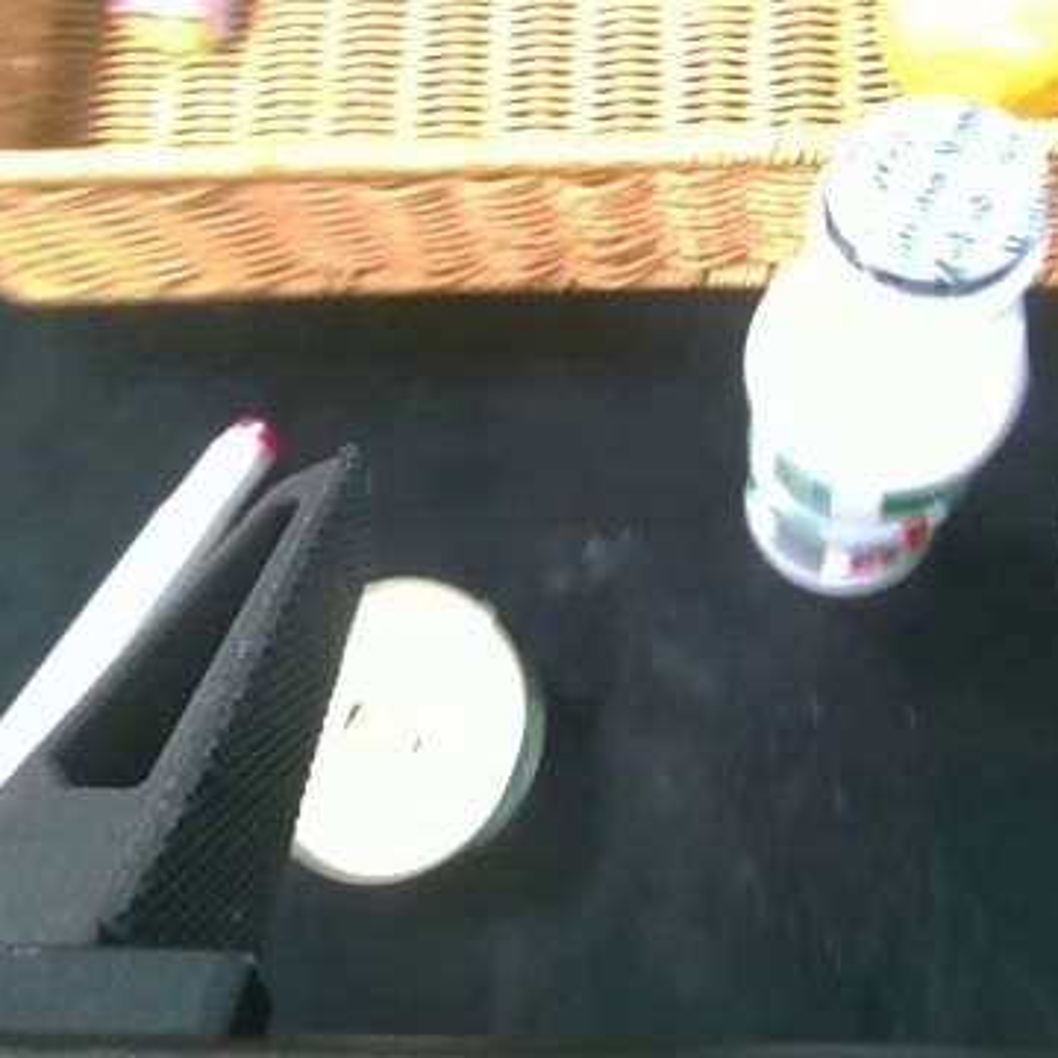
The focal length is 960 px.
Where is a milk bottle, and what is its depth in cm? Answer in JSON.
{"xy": [889, 324], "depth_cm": 14.1}
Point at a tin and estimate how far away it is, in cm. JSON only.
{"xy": [407, 771], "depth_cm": 22.5}
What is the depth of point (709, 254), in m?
0.266
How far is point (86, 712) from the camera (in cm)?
8.4
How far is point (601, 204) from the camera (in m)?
0.245
